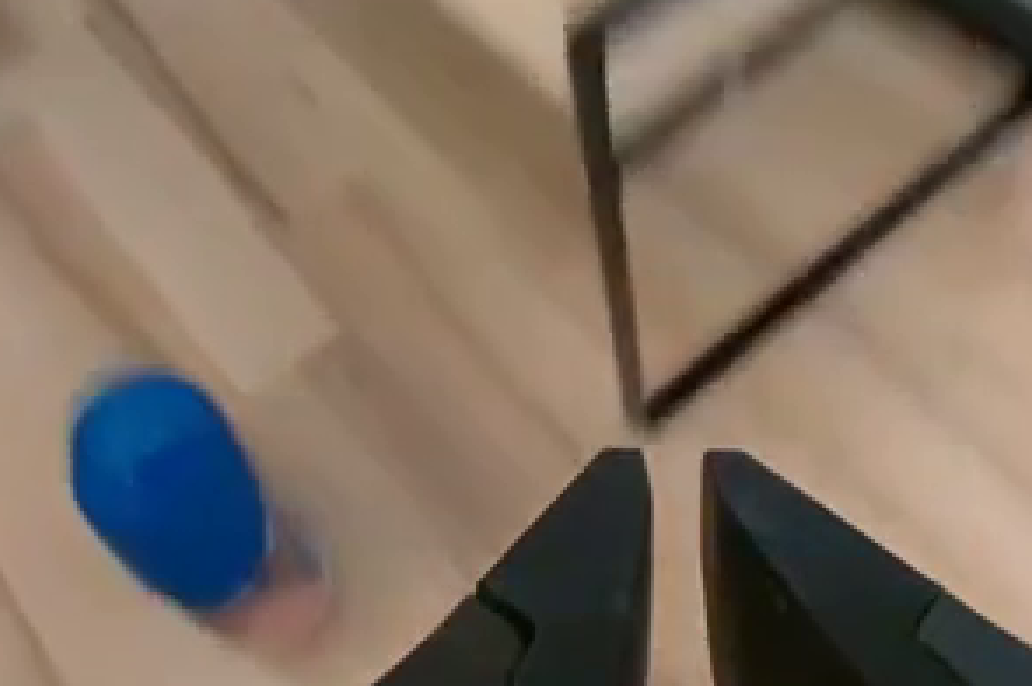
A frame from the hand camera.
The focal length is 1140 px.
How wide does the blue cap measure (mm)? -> Approx. 38 millimeters.
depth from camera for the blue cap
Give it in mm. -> Approx. 271 millimeters.
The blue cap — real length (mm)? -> Approx. 63 millimeters.
